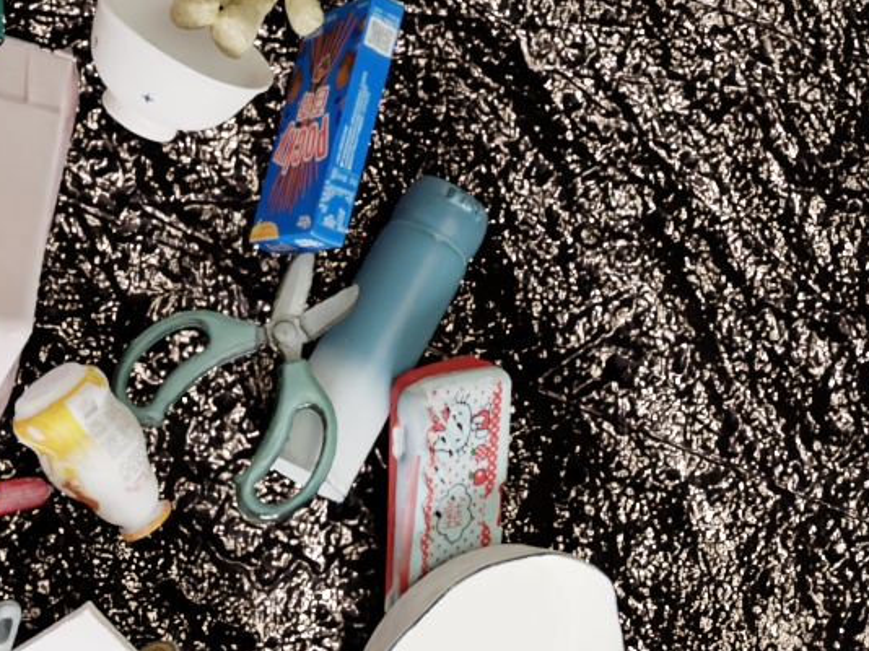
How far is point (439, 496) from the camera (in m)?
0.94
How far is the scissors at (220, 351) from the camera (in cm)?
91.8
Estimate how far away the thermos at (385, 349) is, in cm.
96.8
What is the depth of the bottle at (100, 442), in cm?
88.7
